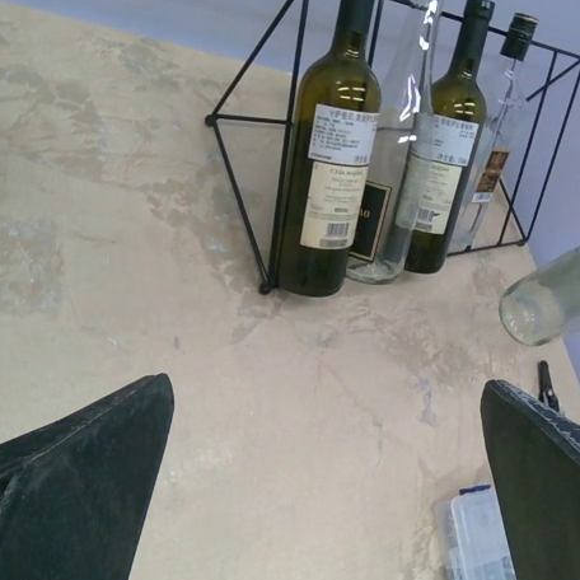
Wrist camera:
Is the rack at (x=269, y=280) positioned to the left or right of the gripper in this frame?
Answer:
left
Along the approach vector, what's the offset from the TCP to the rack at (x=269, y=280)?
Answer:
290 millimeters
